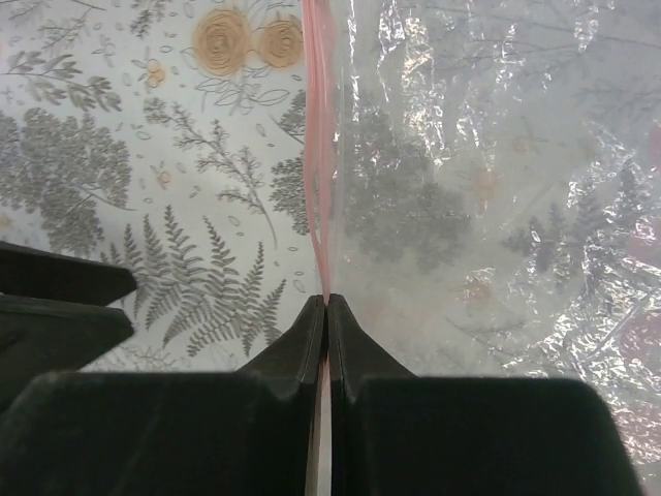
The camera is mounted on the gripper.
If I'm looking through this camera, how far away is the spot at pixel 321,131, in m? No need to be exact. 0.24 metres.
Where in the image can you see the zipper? 317,155
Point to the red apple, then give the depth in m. Not found.
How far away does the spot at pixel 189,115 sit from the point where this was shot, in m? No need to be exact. 0.26 metres.
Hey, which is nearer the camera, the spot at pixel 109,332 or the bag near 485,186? The spot at pixel 109,332.
